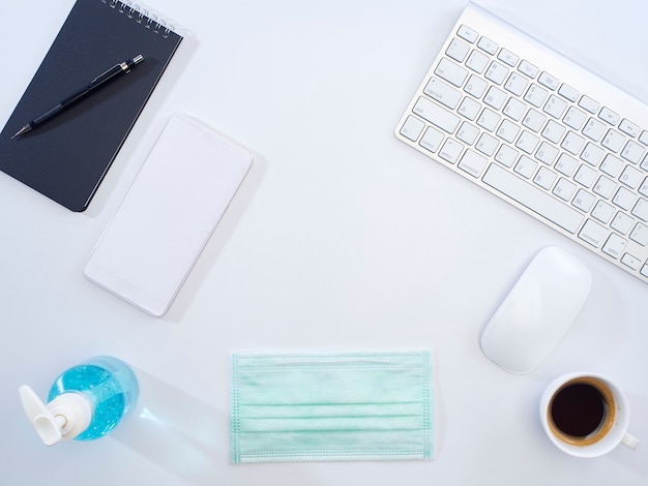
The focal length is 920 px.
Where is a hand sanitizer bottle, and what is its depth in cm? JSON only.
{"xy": [83, 401], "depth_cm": 73.6}
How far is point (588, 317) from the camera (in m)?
0.797
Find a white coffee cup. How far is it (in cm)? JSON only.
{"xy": [581, 406], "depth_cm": 79.3}
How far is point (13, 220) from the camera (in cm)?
79.1
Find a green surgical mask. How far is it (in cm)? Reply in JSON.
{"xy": [331, 406], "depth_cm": 79.0}
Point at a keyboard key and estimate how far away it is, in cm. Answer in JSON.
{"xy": [533, 199], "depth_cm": 77.5}
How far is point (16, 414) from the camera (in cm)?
79.8
